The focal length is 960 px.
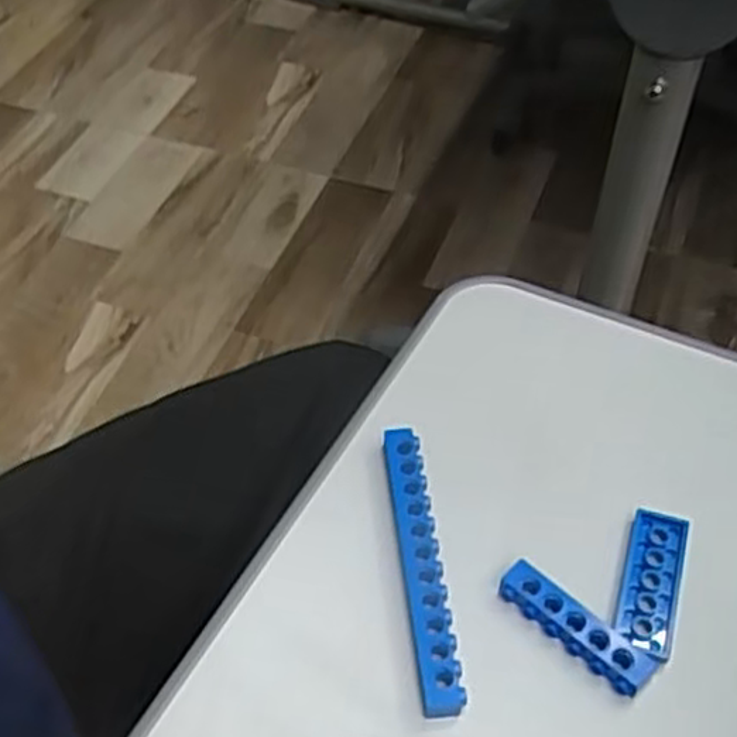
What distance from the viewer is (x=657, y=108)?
0.72 metres

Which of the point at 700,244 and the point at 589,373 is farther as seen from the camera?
the point at 700,244

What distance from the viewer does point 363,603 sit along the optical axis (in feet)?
0.94

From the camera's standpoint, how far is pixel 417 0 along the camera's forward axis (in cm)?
168.6

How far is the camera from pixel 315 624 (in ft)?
0.93

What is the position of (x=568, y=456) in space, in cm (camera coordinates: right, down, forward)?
(6.5, 2.9, 31.9)

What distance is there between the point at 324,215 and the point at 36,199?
450 mm

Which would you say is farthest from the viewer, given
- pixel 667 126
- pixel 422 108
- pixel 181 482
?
pixel 422 108

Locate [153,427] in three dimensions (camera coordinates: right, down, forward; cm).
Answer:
(-12.4, 3.4, 54.7)

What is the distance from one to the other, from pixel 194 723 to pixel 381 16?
1.60 metres

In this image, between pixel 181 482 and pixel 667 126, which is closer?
pixel 181 482

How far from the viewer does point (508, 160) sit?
1375 millimetres

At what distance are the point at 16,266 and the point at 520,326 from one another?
1.11 meters

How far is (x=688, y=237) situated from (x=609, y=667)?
44.29 inches

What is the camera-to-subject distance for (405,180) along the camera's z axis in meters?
1.39

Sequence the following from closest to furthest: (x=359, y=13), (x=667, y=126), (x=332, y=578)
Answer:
(x=332, y=578), (x=667, y=126), (x=359, y=13)

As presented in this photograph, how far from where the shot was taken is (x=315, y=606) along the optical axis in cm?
28.6

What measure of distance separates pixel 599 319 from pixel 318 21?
1.43m

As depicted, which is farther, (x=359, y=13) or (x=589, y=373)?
(x=359, y=13)

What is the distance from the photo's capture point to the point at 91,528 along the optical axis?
47.9 cm

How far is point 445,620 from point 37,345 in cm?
104.8

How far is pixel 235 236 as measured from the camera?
1292mm

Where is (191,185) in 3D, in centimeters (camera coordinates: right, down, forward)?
(-25.9, -26.6, 140.3)
